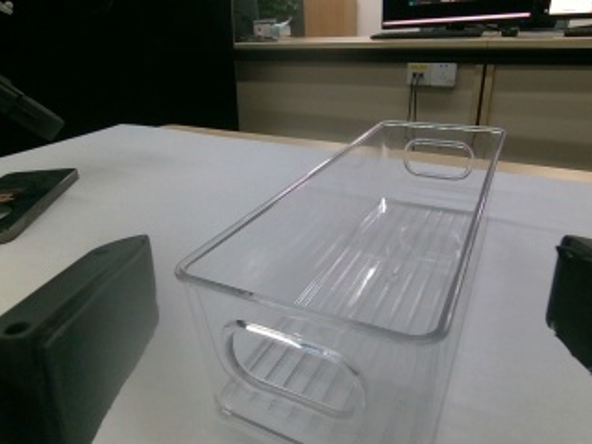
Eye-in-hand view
1. From where the camera sits, does pixel [208, 87] lie nearer than pixel [411, 426]? Answer yes or no.
No.
2. Distance of pixel [163, 104] from camera < 400 centimetres? Answer yes or no.
Yes.
3. How far apart are pixel [258, 396] and pixel [163, 104] in real space, point to point? A rough figure will do. Write numbers in words.
One hundred fifty-eight centimetres.
4. Give me the depth of pixel [108, 93]. A rough figure will do. Write numbers in words.
One hundred thirty-four centimetres.
5. I want the depth gap: how far behind pixel [258, 396] is pixel [45, 184]? A rough figure will do. Write numbers in words.
Twenty-five centimetres.
6. How far is pixel [393, 28] from pixel [45, 184]? A rough figure will do. Write numbers in words.
One hundred seventy-two centimetres.
7. depth from camera for pixel [393, 28]
A rough figure will do. Write numbers in words.
One hundred seventy-seven centimetres.
8. how far away is pixel [411, 426] from pixel [108, 93]
A rough figure will do. Write numbers in words.
One hundred forty-six centimetres.
